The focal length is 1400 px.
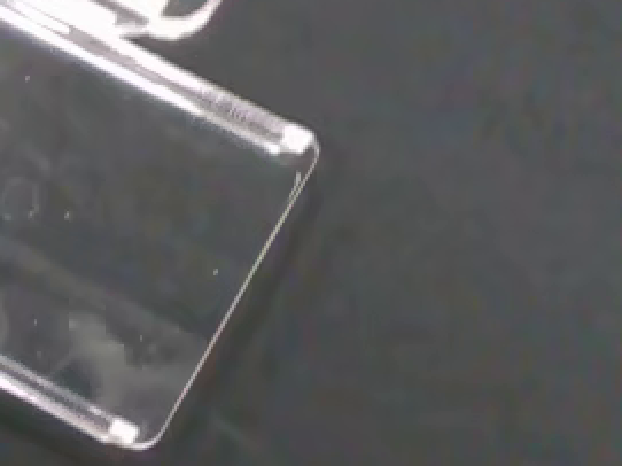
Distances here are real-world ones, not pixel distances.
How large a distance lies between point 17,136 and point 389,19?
4.17 inches

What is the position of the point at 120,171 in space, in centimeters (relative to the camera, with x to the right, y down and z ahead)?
(-4.9, -1.6, 35.9)

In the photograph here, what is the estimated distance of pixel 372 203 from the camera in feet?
1.197

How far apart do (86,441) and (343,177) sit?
3.78 inches

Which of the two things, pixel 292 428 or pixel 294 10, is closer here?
pixel 292 428

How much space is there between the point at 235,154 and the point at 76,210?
1.73 inches

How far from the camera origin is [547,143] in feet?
1.237

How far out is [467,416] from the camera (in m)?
0.347

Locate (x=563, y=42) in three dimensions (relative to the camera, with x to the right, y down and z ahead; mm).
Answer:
(68, -51, 389)

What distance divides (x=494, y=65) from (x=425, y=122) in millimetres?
26

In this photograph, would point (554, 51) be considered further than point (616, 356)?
Yes

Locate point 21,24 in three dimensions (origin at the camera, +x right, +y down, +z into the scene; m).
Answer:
(-0.077, -0.056, 0.372)

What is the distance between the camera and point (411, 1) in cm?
38.9

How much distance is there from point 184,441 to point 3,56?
0.115 m

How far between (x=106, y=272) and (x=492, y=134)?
10.8cm

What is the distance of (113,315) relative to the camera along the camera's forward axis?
0.345 meters

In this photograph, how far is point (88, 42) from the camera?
0.372 metres

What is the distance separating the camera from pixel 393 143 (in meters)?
0.372

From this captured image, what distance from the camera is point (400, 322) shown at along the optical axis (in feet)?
1.160

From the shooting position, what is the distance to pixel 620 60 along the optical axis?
389mm
